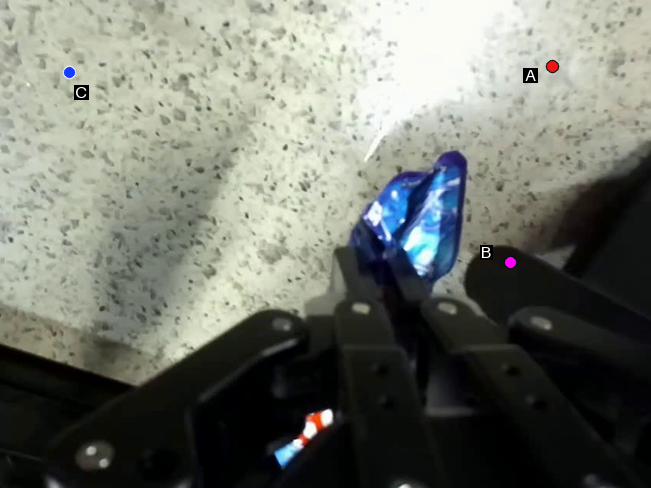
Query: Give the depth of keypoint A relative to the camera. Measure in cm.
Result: Around 28.1cm.
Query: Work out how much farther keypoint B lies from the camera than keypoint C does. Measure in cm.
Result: Around 3.4cm.
